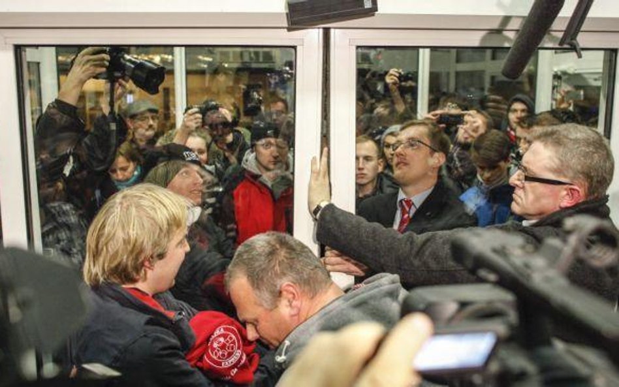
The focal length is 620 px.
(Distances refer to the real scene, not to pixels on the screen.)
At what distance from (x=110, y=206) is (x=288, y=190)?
2.13ft

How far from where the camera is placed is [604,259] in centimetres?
67

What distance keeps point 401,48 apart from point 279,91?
420mm

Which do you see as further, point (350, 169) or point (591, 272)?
point (350, 169)

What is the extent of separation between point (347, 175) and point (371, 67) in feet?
1.19

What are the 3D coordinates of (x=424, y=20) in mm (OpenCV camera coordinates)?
(357, -536, 1936)

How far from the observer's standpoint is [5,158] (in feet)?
6.67

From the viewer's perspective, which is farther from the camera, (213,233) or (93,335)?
(213,233)

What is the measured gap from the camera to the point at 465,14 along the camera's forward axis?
1.90 meters

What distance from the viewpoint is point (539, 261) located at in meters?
0.60

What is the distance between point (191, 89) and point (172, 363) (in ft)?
3.01

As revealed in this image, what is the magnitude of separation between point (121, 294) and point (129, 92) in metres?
0.74

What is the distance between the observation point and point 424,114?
82.7 inches

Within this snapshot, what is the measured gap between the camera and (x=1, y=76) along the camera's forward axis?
1.99 meters

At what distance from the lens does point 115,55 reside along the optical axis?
1990 mm

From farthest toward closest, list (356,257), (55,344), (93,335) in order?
(356,257)
(93,335)
(55,344)

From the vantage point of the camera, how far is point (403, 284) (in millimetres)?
1868

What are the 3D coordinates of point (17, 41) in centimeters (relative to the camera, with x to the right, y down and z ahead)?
(-92, -48, 196)

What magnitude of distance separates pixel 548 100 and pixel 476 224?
1.59 ft

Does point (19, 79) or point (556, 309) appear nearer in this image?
point (556, 309)

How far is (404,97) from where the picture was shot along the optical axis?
207 centimetres

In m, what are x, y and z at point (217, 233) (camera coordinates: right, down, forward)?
(-0.32, 0.14, 2.15)

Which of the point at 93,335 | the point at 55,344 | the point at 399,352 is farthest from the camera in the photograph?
the point at 93,335
